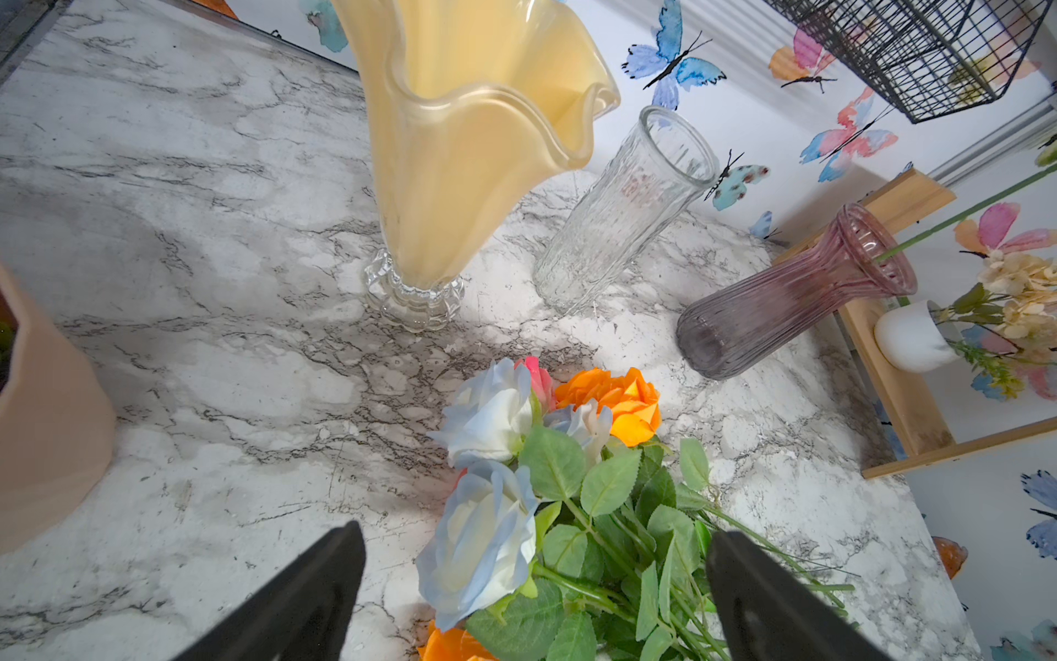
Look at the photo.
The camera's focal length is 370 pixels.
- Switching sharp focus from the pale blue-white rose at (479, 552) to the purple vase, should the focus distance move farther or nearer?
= farther
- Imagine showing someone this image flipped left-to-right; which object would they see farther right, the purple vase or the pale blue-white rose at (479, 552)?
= the pale blue-white rose
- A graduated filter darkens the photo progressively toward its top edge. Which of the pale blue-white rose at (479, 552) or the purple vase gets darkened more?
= the purple vase
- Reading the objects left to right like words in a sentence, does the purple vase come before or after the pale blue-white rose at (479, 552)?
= after
